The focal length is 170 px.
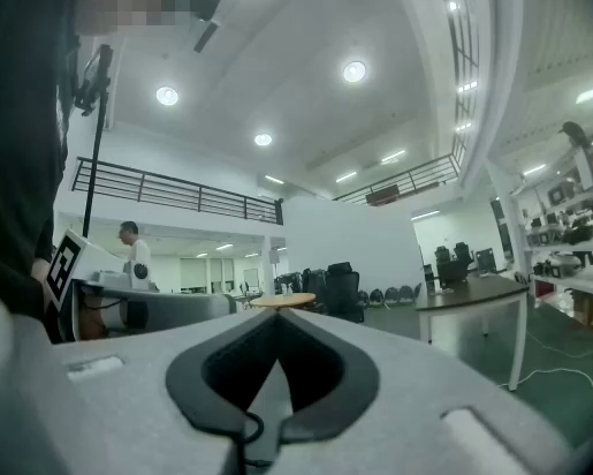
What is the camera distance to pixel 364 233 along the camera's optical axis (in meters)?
4.498

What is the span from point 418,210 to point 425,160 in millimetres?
1782

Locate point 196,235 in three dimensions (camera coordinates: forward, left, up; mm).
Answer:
(4122, 2631, 3)

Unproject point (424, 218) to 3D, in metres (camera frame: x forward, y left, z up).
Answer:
(5.009, -4.159, 0.524)

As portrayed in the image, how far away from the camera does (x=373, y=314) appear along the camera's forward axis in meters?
3.477

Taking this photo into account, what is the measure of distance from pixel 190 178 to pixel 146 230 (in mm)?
1728

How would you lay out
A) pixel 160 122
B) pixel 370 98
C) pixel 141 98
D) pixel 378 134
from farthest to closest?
pixel 378 134, pixel 370 98, pixel 160 122, pixel 141 98

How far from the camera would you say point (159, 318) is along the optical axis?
91mm

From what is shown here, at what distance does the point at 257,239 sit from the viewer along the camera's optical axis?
5.419m

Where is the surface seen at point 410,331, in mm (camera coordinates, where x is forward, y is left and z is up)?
(2231, -1694, -1407)

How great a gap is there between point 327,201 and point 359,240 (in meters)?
1.651

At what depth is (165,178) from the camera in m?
3.252

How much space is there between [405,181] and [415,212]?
1.086 metres

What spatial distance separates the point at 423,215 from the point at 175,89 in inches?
294.91

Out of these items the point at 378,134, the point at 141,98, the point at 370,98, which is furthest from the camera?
the point at 378,134

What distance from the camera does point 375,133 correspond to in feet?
16.045

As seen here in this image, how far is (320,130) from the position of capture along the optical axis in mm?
4518

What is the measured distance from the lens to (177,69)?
1.960 metres

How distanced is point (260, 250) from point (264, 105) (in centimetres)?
420.0

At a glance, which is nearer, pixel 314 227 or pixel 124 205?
pixel 124 205

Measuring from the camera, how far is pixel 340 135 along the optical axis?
4.803 meters

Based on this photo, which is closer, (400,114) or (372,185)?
(400,114)

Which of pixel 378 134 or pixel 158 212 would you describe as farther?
pixel 378 134
